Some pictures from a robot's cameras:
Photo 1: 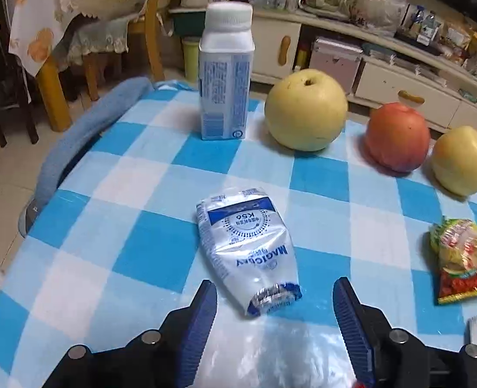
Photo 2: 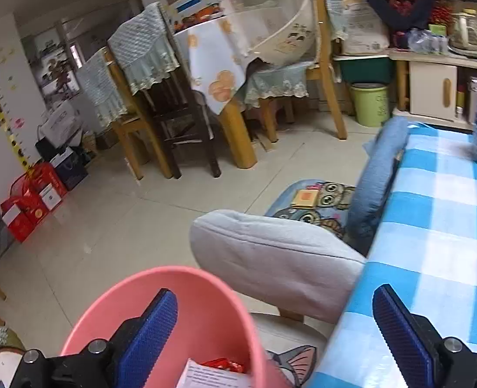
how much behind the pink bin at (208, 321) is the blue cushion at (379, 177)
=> 3.1 inches
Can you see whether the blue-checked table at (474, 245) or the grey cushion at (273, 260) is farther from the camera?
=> the grey cushion
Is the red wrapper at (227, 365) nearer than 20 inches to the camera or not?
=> yes
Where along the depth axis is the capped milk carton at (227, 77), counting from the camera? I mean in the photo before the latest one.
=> 8.6 inches
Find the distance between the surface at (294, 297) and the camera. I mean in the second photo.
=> 11.3 inches
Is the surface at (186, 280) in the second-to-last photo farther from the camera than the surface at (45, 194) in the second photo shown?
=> no
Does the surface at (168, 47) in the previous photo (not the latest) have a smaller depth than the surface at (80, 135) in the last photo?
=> yes
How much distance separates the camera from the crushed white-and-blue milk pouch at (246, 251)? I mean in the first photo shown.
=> 6.4 inches
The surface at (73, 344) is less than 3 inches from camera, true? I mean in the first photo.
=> no
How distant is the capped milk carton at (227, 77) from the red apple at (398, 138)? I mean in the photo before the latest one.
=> 6.8 inches
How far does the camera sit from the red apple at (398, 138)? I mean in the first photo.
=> 8.8 inches
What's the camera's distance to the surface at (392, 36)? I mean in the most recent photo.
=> 41.6 inches
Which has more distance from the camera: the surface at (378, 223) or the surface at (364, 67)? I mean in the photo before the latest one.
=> the surface at (364, 67)
